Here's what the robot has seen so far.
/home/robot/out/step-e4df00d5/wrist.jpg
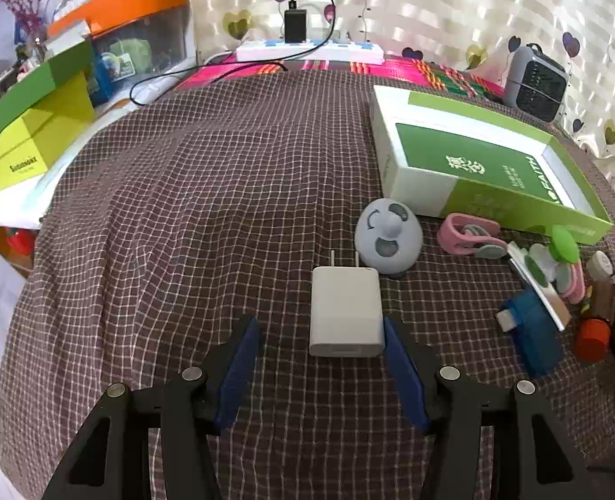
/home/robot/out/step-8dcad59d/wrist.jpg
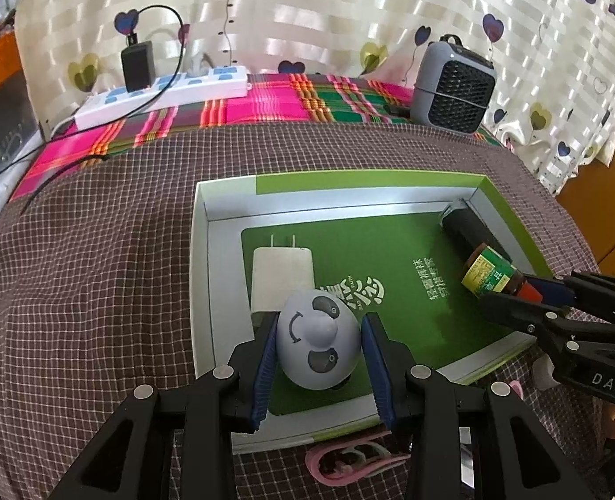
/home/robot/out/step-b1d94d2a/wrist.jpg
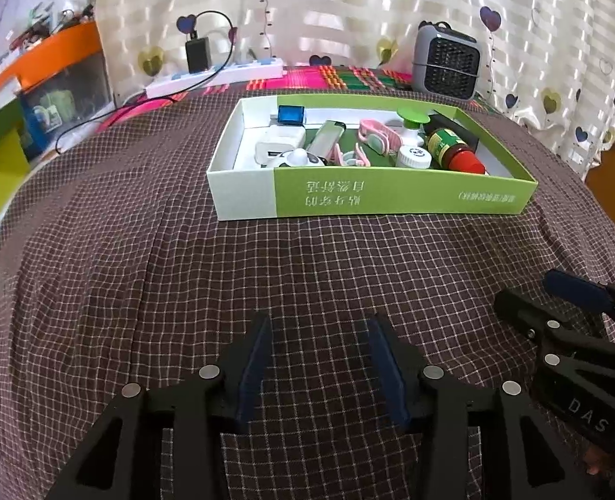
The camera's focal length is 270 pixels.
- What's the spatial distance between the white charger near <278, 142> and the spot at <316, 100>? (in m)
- 0.089m
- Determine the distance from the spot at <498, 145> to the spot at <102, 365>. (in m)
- 0.332m
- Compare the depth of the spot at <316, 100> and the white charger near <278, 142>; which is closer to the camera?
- the white charger near <278, 142>
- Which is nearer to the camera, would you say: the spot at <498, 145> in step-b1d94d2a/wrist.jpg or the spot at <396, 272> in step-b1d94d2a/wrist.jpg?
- the spot at <396, 272> in step-b1d94d2a/wrist.jpg
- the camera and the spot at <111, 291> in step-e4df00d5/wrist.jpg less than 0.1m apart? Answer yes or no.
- no
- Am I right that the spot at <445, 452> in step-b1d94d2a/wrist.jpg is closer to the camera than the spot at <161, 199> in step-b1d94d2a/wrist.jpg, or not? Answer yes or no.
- yes
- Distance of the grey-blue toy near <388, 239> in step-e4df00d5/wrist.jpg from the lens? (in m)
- 0.138m
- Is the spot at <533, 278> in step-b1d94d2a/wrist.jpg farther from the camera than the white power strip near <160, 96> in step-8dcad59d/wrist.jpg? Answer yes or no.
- no
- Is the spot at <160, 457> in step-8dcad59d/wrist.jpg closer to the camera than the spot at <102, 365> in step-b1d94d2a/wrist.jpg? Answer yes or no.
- yes
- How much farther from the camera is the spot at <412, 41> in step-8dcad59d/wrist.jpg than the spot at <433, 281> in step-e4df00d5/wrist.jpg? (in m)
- 0.191m
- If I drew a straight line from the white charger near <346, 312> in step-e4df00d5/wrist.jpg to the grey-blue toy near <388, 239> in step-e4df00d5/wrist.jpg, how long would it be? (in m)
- 0.048m
